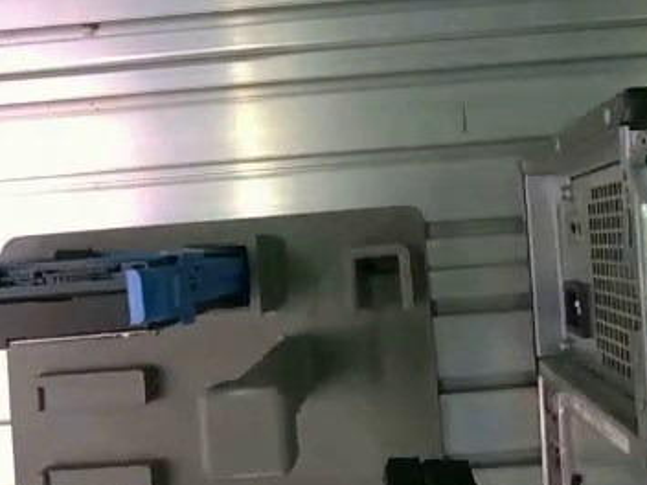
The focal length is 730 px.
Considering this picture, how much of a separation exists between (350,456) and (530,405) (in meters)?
0.095

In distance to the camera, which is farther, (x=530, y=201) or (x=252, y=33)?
(x=252, y=33)

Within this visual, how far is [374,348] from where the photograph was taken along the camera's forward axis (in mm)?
370

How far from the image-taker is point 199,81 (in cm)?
38.7

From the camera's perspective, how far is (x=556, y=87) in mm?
369

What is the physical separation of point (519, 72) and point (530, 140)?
0.118 ft

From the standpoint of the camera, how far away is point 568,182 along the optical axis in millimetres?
327

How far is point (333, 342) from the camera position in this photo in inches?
14.61

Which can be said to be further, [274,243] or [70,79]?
[70,79]

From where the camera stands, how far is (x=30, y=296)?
23.2 cm

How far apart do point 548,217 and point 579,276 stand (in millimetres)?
45

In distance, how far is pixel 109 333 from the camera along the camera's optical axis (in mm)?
225

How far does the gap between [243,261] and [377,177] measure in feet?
0.285

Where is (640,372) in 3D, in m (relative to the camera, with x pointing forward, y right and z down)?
(0.203, 0.090, 0.037)

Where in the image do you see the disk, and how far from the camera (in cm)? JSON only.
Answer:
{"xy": [70, 293], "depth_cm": 23.1}

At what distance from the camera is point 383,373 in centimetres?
37.0

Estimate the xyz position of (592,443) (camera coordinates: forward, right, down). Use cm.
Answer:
(26.7, 10.0, 7.5)
